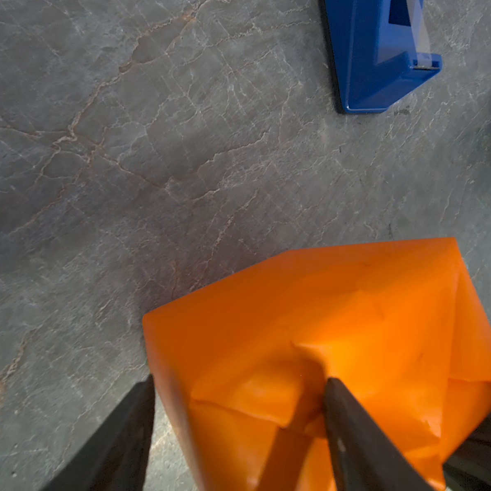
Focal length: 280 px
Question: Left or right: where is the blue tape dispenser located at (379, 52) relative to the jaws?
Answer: right

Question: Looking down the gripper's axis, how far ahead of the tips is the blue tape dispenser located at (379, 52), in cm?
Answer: around 20 cm

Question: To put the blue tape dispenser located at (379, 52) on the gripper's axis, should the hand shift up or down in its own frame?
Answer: up

